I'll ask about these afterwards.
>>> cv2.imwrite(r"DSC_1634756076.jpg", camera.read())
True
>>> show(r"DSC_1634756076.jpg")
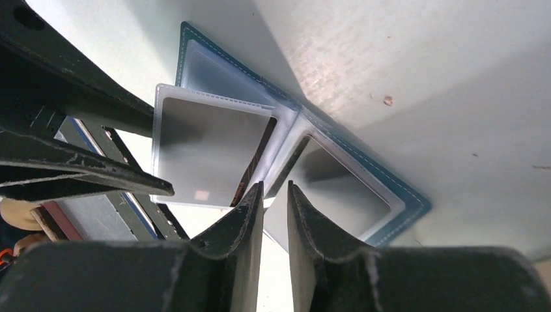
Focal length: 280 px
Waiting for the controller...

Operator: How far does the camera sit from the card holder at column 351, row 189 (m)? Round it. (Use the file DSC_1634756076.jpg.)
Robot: Close to 0.14 meters.
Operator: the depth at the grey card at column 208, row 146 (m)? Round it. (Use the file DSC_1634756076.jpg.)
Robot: That's 0.15 meters.
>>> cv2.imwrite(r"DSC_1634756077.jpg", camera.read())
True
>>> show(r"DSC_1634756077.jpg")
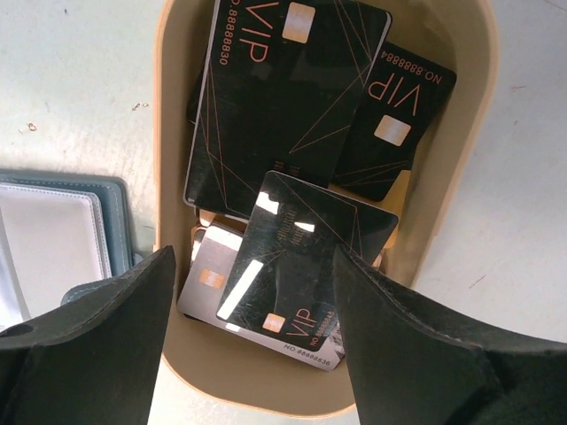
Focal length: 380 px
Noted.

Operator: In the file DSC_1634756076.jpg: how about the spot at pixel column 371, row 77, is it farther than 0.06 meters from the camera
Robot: Yep
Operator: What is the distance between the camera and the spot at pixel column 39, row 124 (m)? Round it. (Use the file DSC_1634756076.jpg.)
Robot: About 0.15 meters from the camera.
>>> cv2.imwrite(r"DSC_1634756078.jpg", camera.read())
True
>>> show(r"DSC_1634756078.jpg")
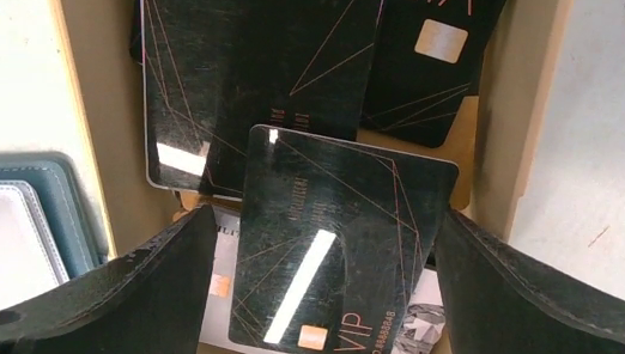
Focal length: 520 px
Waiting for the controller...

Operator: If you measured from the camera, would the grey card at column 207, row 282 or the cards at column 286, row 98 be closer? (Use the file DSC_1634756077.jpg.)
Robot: The cards.
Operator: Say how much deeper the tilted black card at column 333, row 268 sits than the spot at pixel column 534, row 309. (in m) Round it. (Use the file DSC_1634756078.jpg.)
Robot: Depth difference is 0.07 meters.
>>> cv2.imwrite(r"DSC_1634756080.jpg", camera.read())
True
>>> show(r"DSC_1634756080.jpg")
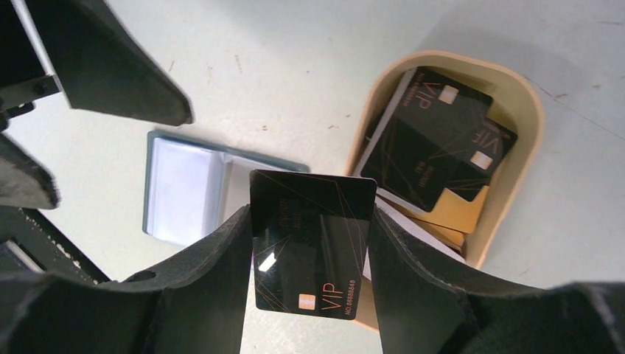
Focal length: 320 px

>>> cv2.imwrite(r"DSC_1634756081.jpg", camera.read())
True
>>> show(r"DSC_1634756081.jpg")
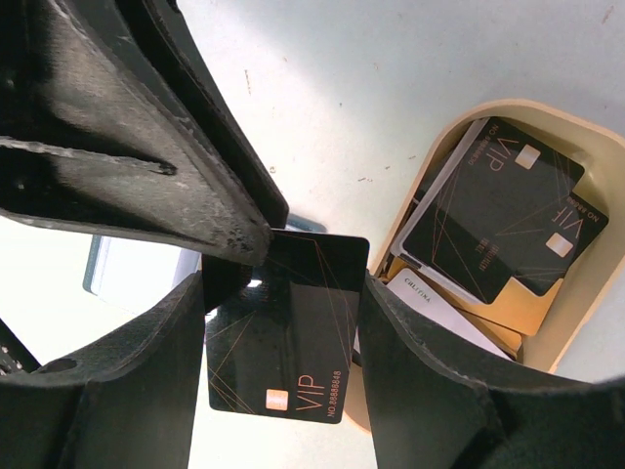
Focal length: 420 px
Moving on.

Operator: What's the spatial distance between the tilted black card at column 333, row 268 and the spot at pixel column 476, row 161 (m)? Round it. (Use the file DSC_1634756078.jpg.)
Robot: That's roughly 0.05 meters.
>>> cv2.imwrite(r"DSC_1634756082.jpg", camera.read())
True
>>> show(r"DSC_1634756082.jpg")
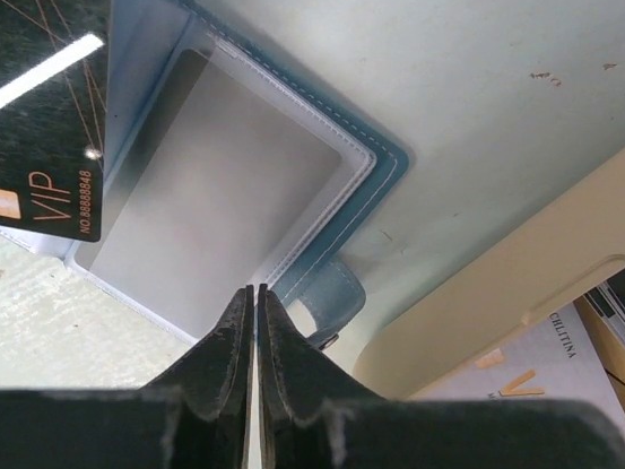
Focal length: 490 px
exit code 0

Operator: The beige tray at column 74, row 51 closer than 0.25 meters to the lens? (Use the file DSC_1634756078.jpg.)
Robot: Yep
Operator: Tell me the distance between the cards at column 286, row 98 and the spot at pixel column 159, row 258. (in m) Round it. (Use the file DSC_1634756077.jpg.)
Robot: I get 0.07 meters.
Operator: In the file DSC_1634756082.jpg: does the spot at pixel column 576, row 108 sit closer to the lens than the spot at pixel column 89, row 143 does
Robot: Nope
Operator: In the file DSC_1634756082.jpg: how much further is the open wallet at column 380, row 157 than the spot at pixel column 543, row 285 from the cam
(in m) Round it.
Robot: The gap is 0.02 meters.
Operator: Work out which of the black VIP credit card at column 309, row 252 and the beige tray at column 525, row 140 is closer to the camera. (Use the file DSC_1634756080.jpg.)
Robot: Closer: the black VIP credit card
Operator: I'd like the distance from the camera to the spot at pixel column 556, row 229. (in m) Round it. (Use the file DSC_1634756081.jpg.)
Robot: I'd estimate 0.22 meters.
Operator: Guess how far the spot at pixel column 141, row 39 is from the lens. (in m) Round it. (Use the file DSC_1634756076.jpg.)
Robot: Its depth is about 0.19 meters.
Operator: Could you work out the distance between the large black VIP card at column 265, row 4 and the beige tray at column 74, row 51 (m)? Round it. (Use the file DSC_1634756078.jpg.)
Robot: That's roughly 0.04 meters.
